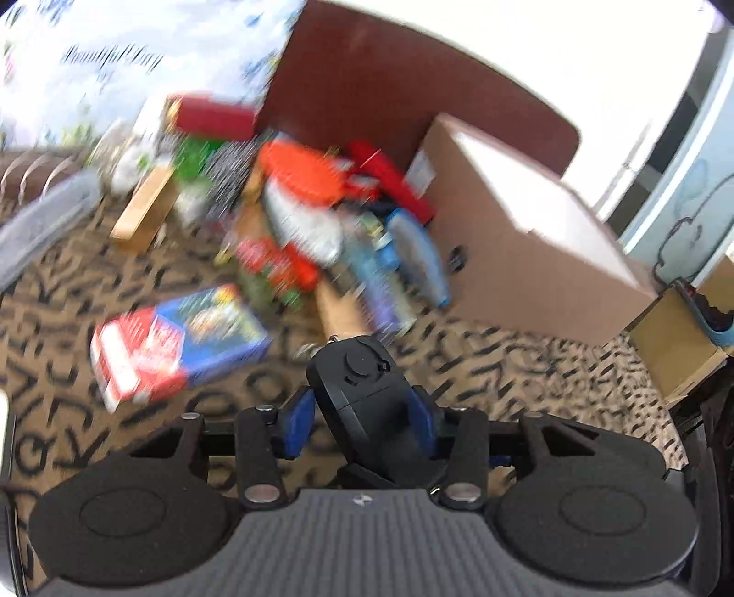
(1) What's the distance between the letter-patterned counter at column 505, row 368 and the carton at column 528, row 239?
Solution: Somewhere around 12.9cm.
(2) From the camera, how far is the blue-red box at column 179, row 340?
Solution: Roughly 18.8cm.
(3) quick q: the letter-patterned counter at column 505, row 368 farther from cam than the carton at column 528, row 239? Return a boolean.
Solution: true
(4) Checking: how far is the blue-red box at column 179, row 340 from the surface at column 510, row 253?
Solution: About 25.2cm.
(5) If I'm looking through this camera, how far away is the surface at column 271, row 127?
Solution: The depth is 39.6cm.
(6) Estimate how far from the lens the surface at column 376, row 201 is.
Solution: Maybe 34.9cm.
